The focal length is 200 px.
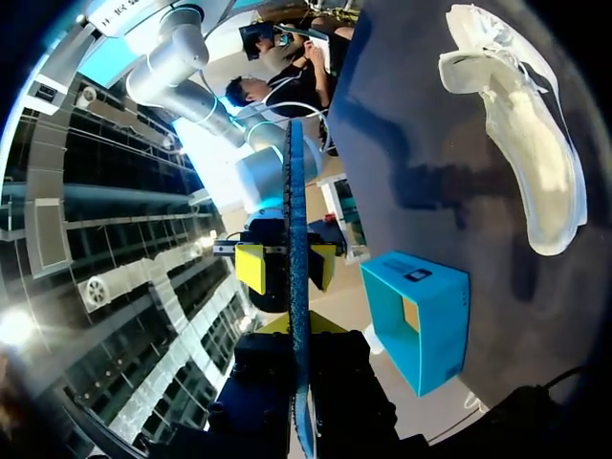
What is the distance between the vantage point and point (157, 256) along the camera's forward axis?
3863mm

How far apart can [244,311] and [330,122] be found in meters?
7.11

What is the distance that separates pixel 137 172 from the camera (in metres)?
3.64

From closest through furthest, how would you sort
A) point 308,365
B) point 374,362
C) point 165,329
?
point 308,365, point 374,362, point 165,329

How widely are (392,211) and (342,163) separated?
0.43 m

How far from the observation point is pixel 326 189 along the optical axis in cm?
181.2

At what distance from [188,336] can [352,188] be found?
506.7 cm

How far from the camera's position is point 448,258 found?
1.204ft

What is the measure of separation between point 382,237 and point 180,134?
1.78 meters

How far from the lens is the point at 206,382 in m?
3.73

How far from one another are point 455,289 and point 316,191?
2060 mm

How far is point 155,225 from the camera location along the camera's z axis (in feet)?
14.08

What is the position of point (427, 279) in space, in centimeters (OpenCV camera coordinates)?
(25.9, 9.5, 36.0)

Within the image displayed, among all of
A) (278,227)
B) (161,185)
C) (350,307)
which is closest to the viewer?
(278,227)

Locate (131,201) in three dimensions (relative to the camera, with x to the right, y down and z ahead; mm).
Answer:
(-4051, -772, 3417)

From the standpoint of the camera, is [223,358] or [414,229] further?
[223,358]

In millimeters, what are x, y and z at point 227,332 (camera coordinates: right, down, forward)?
(-2423, 3091, 5515)

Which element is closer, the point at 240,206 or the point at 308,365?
the point at 308,365

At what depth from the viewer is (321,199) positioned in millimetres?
2288

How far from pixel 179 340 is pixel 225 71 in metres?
5.17

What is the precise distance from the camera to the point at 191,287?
15.918 ft

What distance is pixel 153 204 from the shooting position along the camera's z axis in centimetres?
422.4

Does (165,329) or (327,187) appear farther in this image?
(165,329)
